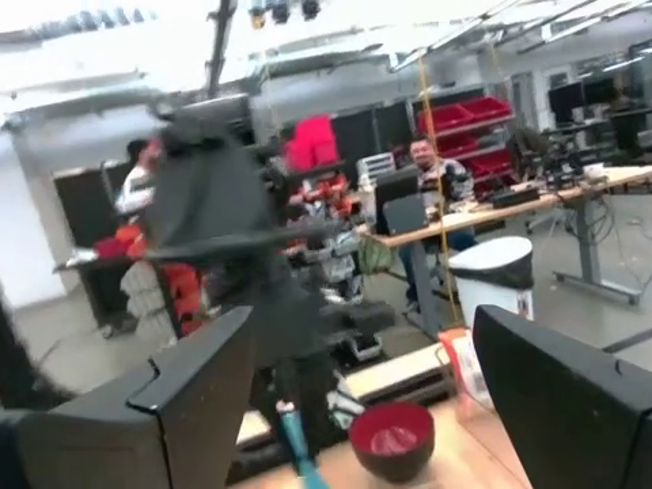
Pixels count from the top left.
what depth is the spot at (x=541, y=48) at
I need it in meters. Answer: 5.01 metres
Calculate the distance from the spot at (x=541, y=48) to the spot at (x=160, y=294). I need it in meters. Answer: 4.91 metres
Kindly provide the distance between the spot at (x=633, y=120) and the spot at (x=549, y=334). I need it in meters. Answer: 6.20 metres
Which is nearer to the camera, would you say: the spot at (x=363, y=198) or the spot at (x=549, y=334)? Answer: The spot at (x=549, y=334)
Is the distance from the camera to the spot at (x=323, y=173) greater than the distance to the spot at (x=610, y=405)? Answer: Yes
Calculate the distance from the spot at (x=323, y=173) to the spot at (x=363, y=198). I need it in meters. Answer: 0.37 metres
